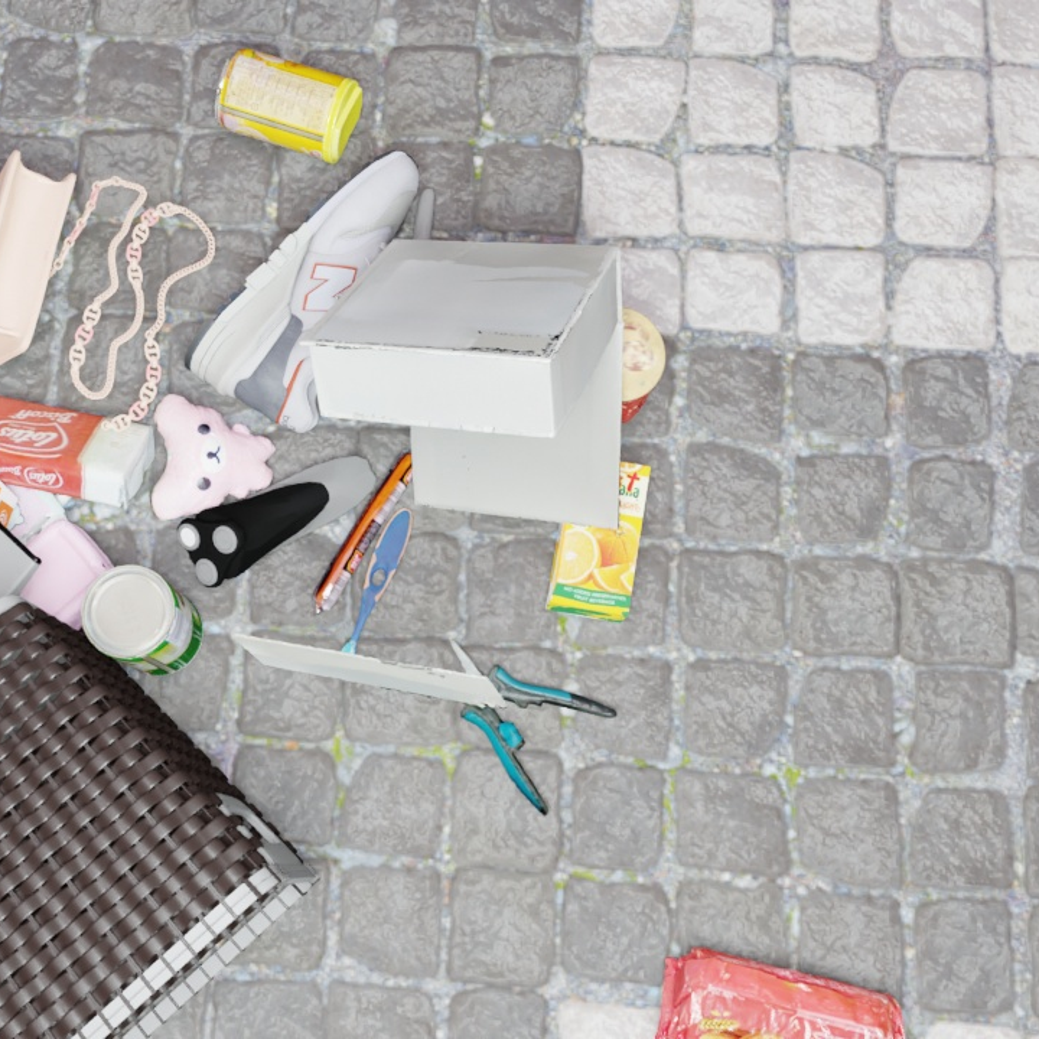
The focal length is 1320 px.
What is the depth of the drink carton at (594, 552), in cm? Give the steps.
Opposite edges: (622, 462), (597, 619)
Actual span across the view ≈ 12.1 cm
Span in the image = √((622 − 597)² + (619 − 462)²) = 159 px
Distance from the camera = focal length × actual span / span in the image = 1320 × 12.1 / 159 = 100.5 cm
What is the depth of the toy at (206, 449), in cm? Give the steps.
Opposite edges: (177, 394), (177, 520)
Actual span across the view ≈ 9.7 cm
Span in the image = 520 − 394 = 126 px
Distance from the camera = focal length × actual span / span in the image = 1320 × 9.7 / 126 = 101.6 cm
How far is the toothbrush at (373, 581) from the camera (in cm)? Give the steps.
Opposite edges: (403, 509), (349, 654)
Actual span across the view ≈ 11.8 cm
Span in the image = √((403 − 349)² + (654 − 509)²) = 155 px
Distance from the camera = focal length × actual span / span in the image = 1320 × 11.8 / 155 = 100.5 cm
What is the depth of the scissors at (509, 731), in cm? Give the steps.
Opposite edges: (452, 643), (546, 813)
Actual span across the view ≈ 14.6 cm
Span in the image = √((546 − 452)² + (813 − 643)²) = 194 px
Distance from the camera = focal length × actual span / span in the image = 1320 × 14.6 / 194 = 99.3 cm
